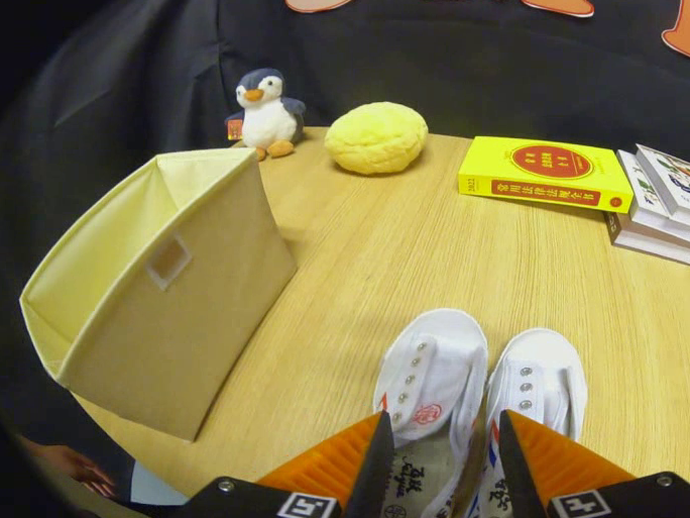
the box located at (161, 281) range from camera (centimetres) ... 22
range pixel (181, 413) to the table located at (675, 332) (centimetres) ... 50
the table located at (675, 332) z-depth (centimetres) ... 21
depth to pixel (254, 348) (centimetres) ... 32
viewer distance to pixel (181, 413) (centimetres) ... 24
distance between the box located at (161, 281) and pixel (208, 97) (centimetres) ... 97
pixel (659, 69) rearward offset from pixel (569, 506) (centimetres) ... 26
pixel (208, 97) camera distance (centimetres) ... 89
